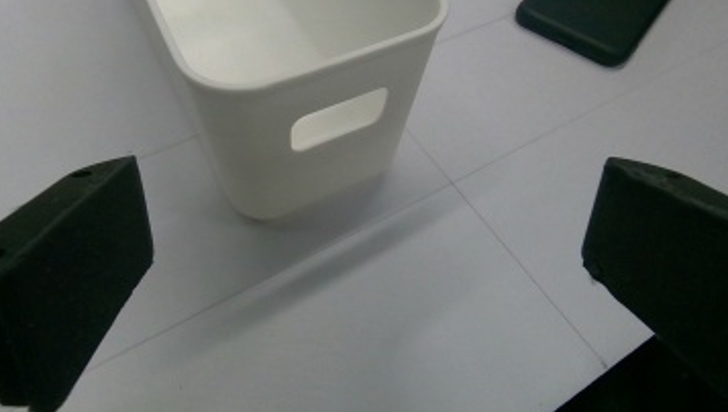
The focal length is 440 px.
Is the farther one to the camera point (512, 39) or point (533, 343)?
point (512, 39)

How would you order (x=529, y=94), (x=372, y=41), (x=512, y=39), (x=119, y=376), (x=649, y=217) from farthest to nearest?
(x=512, y=39), (x=529, y=94), (x=372, y=41), (x=119, y=376), (x=649, y=217)

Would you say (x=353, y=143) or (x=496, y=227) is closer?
(x=353, y=143)

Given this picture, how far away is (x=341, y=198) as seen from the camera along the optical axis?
223mm

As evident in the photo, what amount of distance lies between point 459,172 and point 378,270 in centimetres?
7.3

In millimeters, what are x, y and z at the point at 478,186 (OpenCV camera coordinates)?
(59, -10, 235)

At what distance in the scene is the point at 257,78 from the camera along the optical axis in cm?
26.0

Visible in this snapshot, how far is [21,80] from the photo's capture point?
0.245 metres

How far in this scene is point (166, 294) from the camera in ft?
0.618

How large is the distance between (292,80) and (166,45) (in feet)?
0.147

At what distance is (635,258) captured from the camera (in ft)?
0.274

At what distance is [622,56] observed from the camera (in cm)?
28.8

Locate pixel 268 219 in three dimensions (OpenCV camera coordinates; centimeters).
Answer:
(-4.6, 0.6, 21.0)

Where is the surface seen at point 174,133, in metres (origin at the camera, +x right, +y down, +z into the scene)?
(-0.103, -0.039, 0.235)

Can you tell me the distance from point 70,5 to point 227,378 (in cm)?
27.1

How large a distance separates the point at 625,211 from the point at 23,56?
320 mm

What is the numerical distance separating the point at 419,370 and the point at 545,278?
0.249 feet

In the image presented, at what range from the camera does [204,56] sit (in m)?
0.266

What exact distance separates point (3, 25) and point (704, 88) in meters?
0.446

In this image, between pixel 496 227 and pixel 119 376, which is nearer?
pixel 119 376

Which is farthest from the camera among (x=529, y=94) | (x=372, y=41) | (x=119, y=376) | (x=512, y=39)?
(x=512, y=39)

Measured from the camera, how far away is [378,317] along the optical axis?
0.634ft

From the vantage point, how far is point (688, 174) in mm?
252
